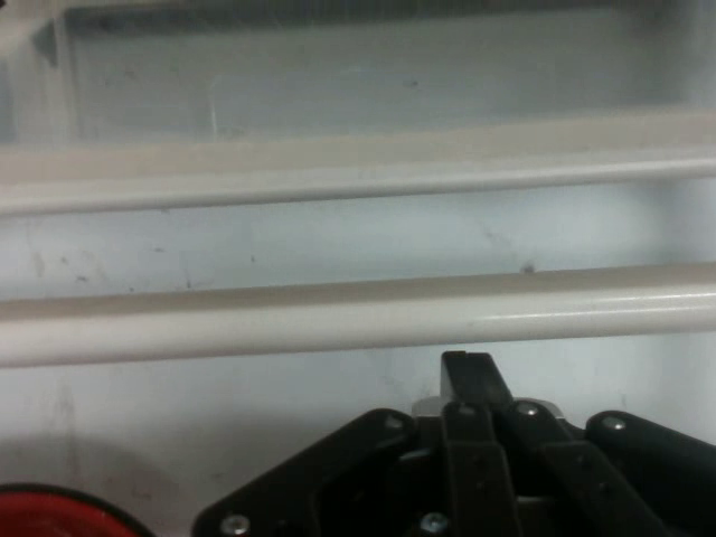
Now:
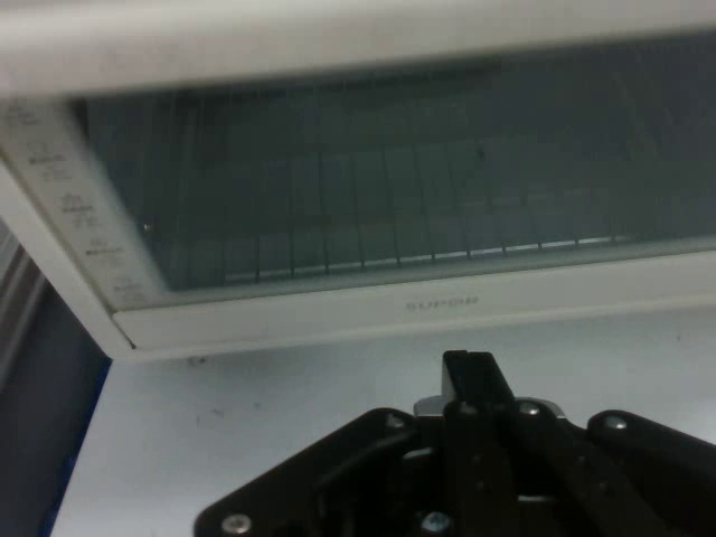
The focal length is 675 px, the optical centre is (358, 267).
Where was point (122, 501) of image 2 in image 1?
[2, 141]
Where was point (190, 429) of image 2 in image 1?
[84, 79]
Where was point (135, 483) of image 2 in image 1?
[19, 126]
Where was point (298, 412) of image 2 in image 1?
[206, 67]
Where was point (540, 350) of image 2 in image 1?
[487, 16]
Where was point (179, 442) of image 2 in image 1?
[71, 90]
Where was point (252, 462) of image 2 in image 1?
[150, 111]
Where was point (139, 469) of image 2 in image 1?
[24, 113]
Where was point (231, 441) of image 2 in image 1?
[128, 91]
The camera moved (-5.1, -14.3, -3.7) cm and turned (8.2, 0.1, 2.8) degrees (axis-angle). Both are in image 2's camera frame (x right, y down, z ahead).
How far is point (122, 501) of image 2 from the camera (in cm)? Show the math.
Same point in image 1: (2, 141)
Lens distortion: small
Corrected for the turn = (2, 141) rotated by (-8.2, -0.1, -2.8) degrees = (2, 256)
Shift in y = 256 - 501 = -245 px
Pixels from centre = 256 - 267 = -11 px
Depth = (focal length * move down - pixels from centre * move ahead) / shift = (675 * (-14.3) - (-11) * (-3.7)) / (-245) = (-9652.5 - 40.7) / (-245) = -9693.2 / (-245) = 39.6 cm
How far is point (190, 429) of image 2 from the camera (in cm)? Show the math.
Same point in image 1: (84, 79)
Lens distortion: small
Corrected for the turn = (84, 79) rotated by (-8.2, -0.1, -2.8) degrees = (84, 193)
Shift in y = 193 - 429 = -236 px
Pixels from centre = 193 - 267 = -74 px
Depth = (focal length * move down - pixels from centre * move ahead) / shift = (675 * (-14.3) - (-74) * (-3.7)) / (-236) = (-9652.5 - 273.8) / (-236) = -9926.3 / (-236) = 42.1 cm
